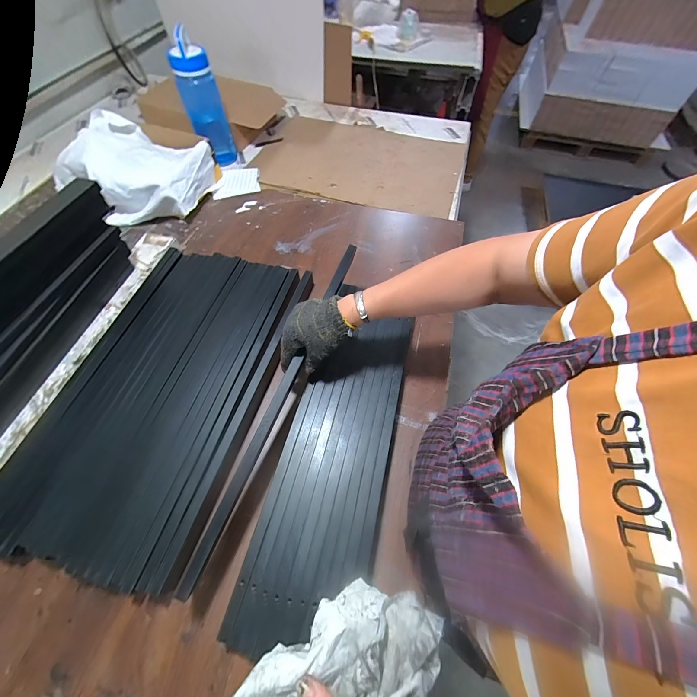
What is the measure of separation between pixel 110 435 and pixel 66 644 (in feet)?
0.835

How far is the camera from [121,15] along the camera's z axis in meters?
1.137

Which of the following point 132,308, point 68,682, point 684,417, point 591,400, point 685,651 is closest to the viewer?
point 685,651

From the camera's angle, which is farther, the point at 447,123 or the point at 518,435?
the point at 447,123

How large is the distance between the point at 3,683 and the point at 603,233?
30.59 inches

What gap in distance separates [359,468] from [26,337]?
609 mm

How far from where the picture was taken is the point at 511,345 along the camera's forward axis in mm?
1643

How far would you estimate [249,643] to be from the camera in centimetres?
34.1

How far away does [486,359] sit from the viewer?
1.639 m

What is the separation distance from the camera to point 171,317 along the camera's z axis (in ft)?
1.984

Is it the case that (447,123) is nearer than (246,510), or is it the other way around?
(246,510)

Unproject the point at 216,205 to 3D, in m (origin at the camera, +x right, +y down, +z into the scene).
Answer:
(-0.364, -0.395, 0.828)

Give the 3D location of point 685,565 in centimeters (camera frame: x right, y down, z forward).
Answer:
(15.0, 9.6, 13.3)

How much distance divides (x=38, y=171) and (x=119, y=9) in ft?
2.630

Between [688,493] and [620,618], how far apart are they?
2.66 inches

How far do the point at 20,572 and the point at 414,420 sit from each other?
1.943ft

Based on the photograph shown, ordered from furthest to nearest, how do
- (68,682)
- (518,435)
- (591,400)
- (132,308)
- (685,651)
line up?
1. (132,308)
2. (68,682)
3. (518,435)
4. (591,400)
5. (685,651)

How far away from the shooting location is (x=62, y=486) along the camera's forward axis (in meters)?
0.431

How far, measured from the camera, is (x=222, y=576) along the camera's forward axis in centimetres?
41.0

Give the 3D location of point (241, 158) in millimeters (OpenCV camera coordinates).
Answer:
(-359, -641, 1008)

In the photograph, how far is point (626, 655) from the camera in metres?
0.136

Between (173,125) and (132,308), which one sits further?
(173,125)

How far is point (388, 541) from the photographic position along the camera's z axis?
41.6cm
